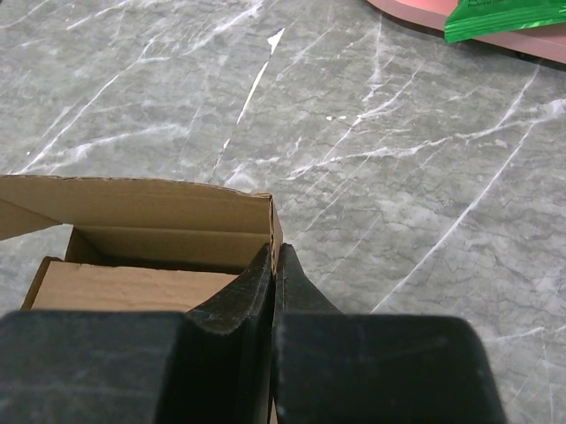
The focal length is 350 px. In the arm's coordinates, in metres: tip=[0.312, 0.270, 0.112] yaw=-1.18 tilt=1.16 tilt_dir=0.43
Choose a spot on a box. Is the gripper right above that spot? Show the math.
Box: pixel (156, 245)
Spot straight below the gripper: (296, 276)
Gap right in the image: about -0.060 m
Gap up in the image: about 0.006 m
Image right, in the arm's axes = (cos(yaw), sin(yaw)) = (cos(-1.18), sin(-1.18)) = (0.381, -0.925)
Image up, in the arm's axes = (-sin(yaw), cos(yaw)) = (0.925, 0.381)
Move = gap right * image right + gap up * image up = -0.060 * (0.381, -0.925) + 0.006 * (0.925, 0.381) = (-0.017, 0.058) m
Target = tip + move = (0.312, 0.270) + (-0.017, 0.058) = (0.295, 0.328) m
Distance to move = sqrt((-0.017)^2 + 0.058^2) = 0.060 m
Lined up (within 0.02 m)? 0.060 >= 0.02, so no
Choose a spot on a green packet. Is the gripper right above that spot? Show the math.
Green packet: pixel (476, 18)
Spot straight below the gripper: (296, 276)
Gap right in the image: about 0.131 m
Gap up in the image: about 0.173 m
Image right, in the arm's axes = (cos(yaw), sin(yaw)) = (cos(-1.18), sin(-1.18)) = (0.381, -0.925)
Image up, in the arm's axes = (-sin(yaw), cos(yaw)) = (0.925, 0.381)
Move = gap right * image right + gap up * image up = 0.131 * (0.381, -0.925) + 0.173 * (0.925, 0.381) = (0.210, -0.055) m
Target = tip + move = (0.312, 0.270) + (0.210, -0.055) = (0.522, 0.215) m
Distance to move = sqrt(0.210^2 + (-0.055)^2) = 0.217 m
Lined up (within 0.02 m)? 0.217 >= 0.02, so no
